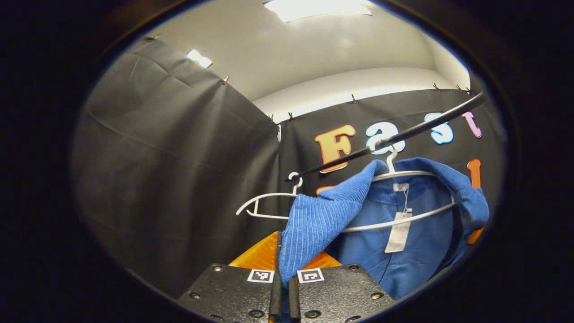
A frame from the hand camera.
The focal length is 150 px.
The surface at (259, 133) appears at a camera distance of 1.003 m.
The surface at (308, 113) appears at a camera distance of 1.165 m.
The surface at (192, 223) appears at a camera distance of 0.446 m.
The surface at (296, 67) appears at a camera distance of 1.678 m.
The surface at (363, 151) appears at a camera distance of 0.284 m.
